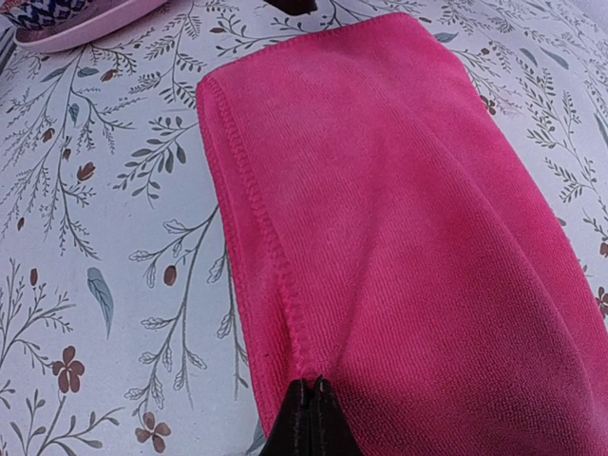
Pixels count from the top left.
Would you say the surface at column 325, row 321 is behind the surface at column 461, row 151, depth-wise, from the camera's view?
[A] Yes
[B] No
Answer:
[B]
How far does the camera sit from the pink towel at column 399, row 218?
[A] 4.8 in
[B] 2.8 in
[C] 1.0 in
[D] 1.6 in
Answer:
[A]
Which is further off, the surface at column 95, row 434 or the surface at column 571, row 187?
[A] the surface at column 571, row 187
[B] the surface at column 95, row 434
Answer:
[A]
What's the spatial distance between the surface at column 95, row 434 and the pink towel at column 399, row 218?
[A] 23.0 in
[B] 5.9 in
[C] 3.0 in
[D] 11.6 in
Answer:
[B]
Judge whether the surface at column 480, row 147 lies more than 3 in away from the camera.
[A] No
[B] Yes
Answer:
[B]
How much distance separates the camera from the surface at column 259, row 205?
[A] 4.9 in
[B] 1.3 in
[C] 2.5 in
[D] 0.7 in
Answer:
[A]
Given 8 in, is the surface at column 333, row 156 nearer the camera than that?
[A] Yes
[B] No
Answer:
[A]
